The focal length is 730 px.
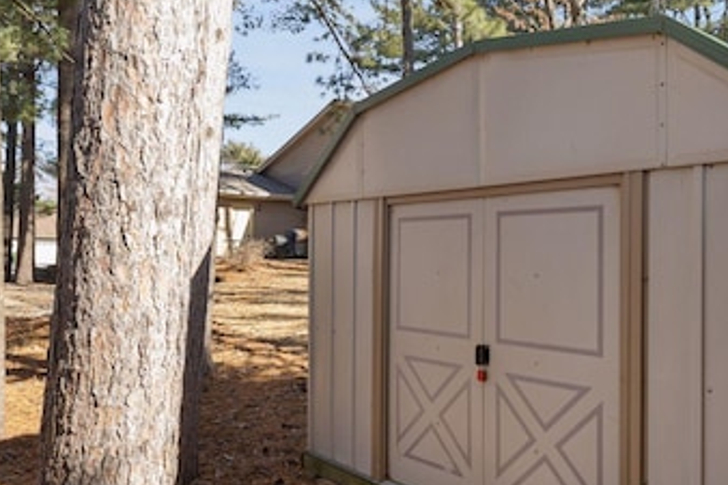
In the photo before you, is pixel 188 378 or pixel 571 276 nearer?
pixel 571 276

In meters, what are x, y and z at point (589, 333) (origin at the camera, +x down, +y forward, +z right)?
(0.47, 3.68, 1.16)

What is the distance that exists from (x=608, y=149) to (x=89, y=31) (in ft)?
7.75

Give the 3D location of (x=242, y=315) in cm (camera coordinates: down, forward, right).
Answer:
(125, 1231, -201)

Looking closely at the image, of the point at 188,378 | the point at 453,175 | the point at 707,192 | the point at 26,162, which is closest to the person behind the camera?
the point at 707,192

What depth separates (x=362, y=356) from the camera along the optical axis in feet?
17.5

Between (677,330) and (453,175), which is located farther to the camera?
(453,175)

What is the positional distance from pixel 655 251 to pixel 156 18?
2.36m

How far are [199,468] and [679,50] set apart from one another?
4.65 metres

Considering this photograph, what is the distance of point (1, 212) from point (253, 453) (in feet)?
12.4

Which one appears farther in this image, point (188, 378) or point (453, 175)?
point (188, 378)

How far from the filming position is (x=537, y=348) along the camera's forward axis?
13.0ft

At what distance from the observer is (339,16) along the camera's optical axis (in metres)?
8.57

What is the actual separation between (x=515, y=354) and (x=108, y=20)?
2640 millimetres

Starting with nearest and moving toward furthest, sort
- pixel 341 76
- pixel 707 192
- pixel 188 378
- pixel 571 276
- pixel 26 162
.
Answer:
pixel 707 192 → pixel 571 276 → pixel 188 378 → pixel 341 76 → pixel 26 162

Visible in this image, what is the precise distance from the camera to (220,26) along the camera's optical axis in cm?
311

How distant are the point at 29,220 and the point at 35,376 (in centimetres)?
1173

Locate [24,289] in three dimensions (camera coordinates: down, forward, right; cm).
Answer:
(106, 1622, -729)

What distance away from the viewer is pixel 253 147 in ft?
133

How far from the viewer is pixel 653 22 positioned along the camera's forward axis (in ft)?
11.1

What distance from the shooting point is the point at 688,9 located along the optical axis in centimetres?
1646

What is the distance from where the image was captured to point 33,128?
21335 millimetres

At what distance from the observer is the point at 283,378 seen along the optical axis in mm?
8695
